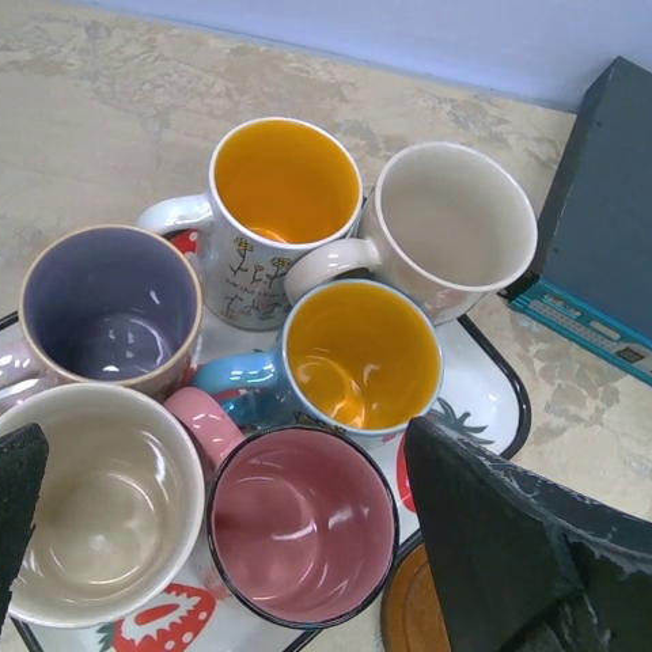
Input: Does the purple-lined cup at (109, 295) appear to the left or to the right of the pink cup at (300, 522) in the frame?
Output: left
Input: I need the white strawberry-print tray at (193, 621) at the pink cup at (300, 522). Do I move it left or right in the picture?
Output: right
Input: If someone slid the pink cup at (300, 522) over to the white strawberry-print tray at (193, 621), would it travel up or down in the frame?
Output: down
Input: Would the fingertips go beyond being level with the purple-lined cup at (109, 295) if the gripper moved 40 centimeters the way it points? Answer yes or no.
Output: yes
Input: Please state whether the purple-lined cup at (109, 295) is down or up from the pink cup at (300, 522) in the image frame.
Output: up
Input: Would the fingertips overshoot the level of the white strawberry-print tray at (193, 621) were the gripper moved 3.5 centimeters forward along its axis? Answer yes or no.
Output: yes
